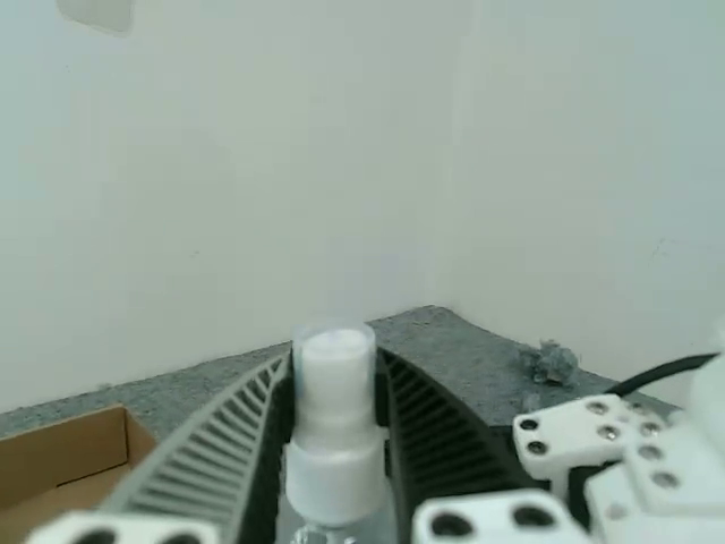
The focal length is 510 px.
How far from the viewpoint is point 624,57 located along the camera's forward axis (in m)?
0.618

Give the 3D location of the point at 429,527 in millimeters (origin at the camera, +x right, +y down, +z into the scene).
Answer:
(10, 35, 71)

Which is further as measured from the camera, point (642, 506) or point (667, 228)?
point (667, 228)

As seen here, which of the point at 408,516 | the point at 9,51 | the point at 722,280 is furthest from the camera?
the point at 722,280

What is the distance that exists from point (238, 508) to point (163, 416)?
1.502ft

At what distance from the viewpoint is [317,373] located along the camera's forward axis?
11.8 cm

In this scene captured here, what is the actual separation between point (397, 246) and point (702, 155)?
16.03 inches

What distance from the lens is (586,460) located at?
128 mm

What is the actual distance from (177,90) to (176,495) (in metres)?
0.489

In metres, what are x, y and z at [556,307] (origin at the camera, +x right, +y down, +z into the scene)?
(0.281, 0.047, 0.733)

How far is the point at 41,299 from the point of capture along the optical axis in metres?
0.465

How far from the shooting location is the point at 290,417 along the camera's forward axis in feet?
0.396

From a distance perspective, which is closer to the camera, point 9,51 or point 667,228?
point 9,51

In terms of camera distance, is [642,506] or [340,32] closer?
[642,506]

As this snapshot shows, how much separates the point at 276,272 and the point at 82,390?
0.813 feet

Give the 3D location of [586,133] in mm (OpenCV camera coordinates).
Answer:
(292, -183, 665)

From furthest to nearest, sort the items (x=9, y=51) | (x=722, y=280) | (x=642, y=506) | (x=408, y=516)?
(x=722, y=280), (x=9, y=51), (x=642, y=506), (x=408, y=516)

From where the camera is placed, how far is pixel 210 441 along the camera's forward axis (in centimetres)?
9.2

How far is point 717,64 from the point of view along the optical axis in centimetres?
55.6

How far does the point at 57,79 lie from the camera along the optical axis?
1.394 ft

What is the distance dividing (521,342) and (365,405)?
2.317 feet

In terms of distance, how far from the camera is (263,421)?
0.099m

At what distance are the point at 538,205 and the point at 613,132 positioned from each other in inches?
5.23
